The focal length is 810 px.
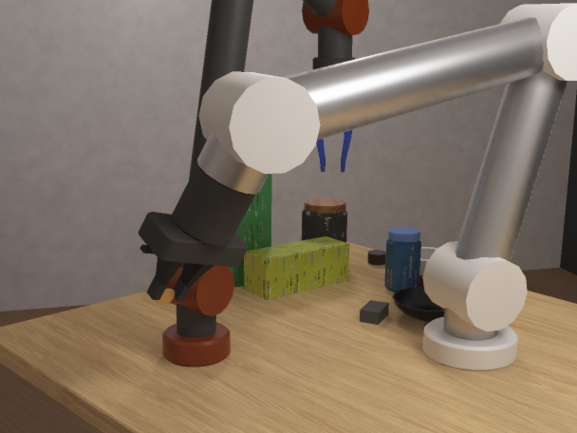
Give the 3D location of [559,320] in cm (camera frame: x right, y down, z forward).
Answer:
(43.2, 16.6, 127.1)

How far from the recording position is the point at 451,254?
111.2 centimetres

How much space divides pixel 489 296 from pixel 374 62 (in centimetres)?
35.8

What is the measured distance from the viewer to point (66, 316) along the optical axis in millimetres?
1266

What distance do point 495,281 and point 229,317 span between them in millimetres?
429

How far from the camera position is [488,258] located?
1064 millimetres

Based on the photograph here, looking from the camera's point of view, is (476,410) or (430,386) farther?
(430,386)

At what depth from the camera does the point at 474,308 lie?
1054 millimetres

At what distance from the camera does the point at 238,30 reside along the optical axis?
1.052 metres

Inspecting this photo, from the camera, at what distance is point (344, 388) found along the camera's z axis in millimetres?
1021

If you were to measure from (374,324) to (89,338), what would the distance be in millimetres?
426

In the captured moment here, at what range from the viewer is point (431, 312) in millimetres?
1223

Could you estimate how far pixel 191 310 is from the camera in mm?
1082

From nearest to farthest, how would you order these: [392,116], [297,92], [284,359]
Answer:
[297,92] → [392,116] → [284,359]

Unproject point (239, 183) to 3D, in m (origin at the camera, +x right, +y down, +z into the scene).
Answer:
(-0.052, -0.035, 0.859)

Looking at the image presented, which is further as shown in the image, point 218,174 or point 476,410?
point 476,410

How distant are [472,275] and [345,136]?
340mm

